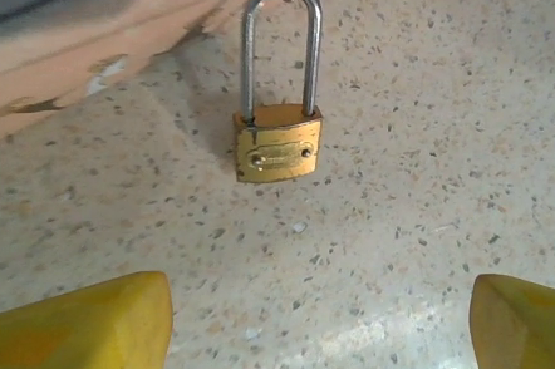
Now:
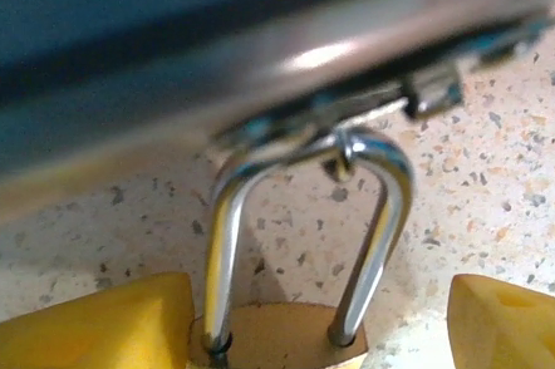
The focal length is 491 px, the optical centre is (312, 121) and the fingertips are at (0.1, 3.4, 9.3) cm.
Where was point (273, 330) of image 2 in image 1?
[274, 114]
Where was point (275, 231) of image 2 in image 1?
[266, 88]
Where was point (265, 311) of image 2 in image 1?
[269, 108]
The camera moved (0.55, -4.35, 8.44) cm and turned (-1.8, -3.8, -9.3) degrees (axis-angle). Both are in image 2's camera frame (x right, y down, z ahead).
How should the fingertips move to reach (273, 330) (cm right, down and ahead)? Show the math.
Match in image 1: (274, 114)
Lens distortion: small
Corrected for the turn = (274, 114) rotated by (1.8, 3.8, 9.3) degrees = (309, 95)
Shift in y = 95 − 330 = -235 px
Pixels from centre = 95 − 121 = -26 px
Depth = (focal length × move down − pixels from centre × move ahead) ÷ shift = (491 × (-4.35) − (-26) × 8.44) ÷ (-235) = (-2135.85 − (-219.44)) ÷ (-235) = -1916.41 ÷ (-235) = 8.2 cm
Right of the camera = (x − centre x) × depth ÷ focal length = (273 − 312) × 8.2 ÷ 491 = -0.7 cm
Down from the camera = (y − centre y) × depth ÷ focal length = (330 − 121) × 8.2 ÷ 491 = 3.5 cm
From the fingertips = (right, down, depth) − fingertips = (-0.7, 3.5, 8.2) − (0.1, 3.4, 9.3) = (-0.8, 0.1, -1.1) cm
If I closed now, would that point be between the fingertips? yes
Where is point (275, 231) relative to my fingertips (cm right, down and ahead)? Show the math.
Match in image 1: (266, 88)
Lens distortion: small
Corrected for the turn = (266, 88) rotated by (1.8, 3.8, 9.3) degrees = (306, 68)
Shift in y = 68 − 231 = -163 px
Pixels from centre = 68 − 121 = -53 px
Depth = (focal length × move down − pixels from centre × move ahead) ÷ shift = (491 × (-4.35) − (-53) × 8.44) ÷ (-163) = (-2135.85 − (-447.32)) ÷ (-163) = -1688.53 ÷ (-163) = 10.4 cm
Right of the camera = (x − centre x) × depth ÷ focal length = (275 − 312) × 10.4 ÷ 491 = -0.8 cm
Down from the camera = (y − centre y) × depth ÷ focal length = (231 − 121) × 10.4 ÷ 491 = 2.3 cm
From the fingertips = (right, down, depth) − fingertips = (-0.8, 2.3, 10.4) − (0.1, 3.4, 9.3) = (-0.9, -1.1, 1.1) cm
If I closed now, would that point be between the fingertips? maybe
